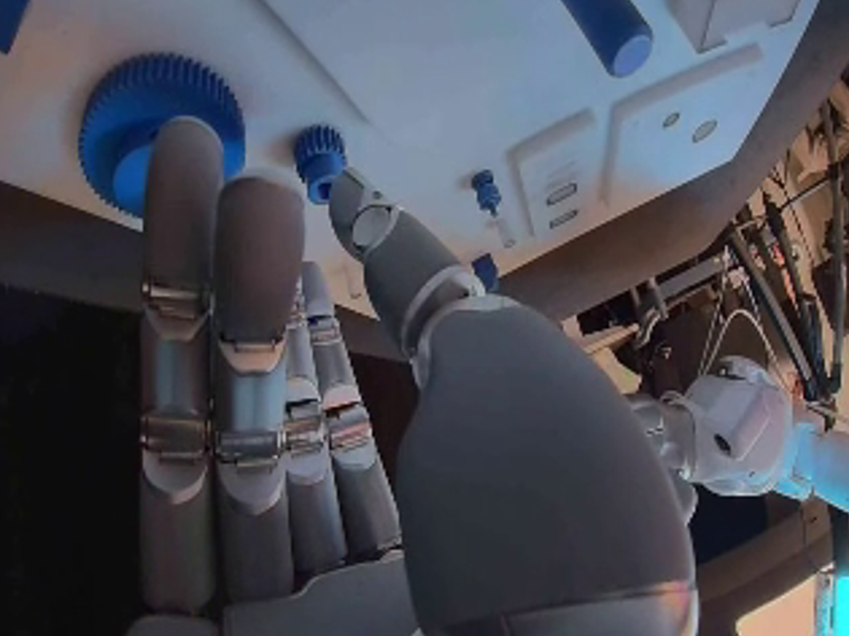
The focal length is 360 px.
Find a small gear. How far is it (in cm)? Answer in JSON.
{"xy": [322, 154], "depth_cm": 13.5}
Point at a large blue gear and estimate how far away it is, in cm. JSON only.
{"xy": [146, 119], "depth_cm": 8.6}
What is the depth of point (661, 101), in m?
0.160
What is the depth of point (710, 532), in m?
2.119
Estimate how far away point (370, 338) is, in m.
0.393
